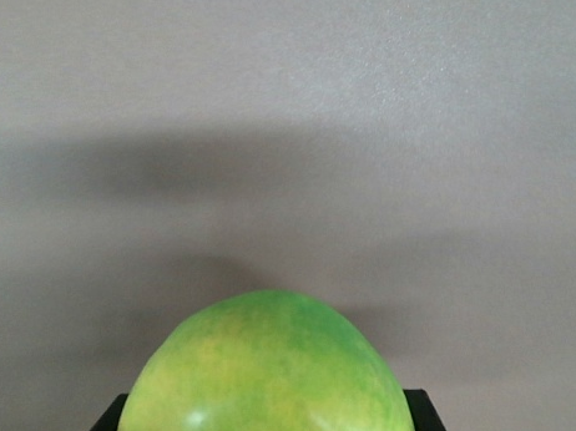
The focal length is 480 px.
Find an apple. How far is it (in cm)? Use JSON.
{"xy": [267, 416], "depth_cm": 10.7}
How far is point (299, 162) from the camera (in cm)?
21.6
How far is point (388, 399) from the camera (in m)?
0.119
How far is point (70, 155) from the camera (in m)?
0.210
